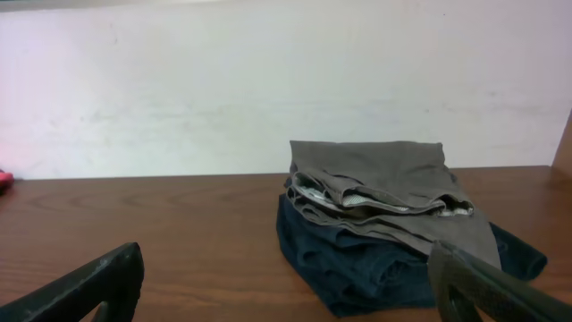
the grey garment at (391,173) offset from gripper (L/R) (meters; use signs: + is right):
0.16
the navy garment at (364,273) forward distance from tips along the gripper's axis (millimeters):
158
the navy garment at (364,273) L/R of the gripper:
right
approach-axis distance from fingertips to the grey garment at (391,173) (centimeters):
32
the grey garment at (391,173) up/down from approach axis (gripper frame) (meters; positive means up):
-0.13
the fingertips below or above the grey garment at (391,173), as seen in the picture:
below
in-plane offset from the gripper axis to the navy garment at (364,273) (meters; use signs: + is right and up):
[0.08, -0.17]
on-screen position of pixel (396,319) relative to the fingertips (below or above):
below
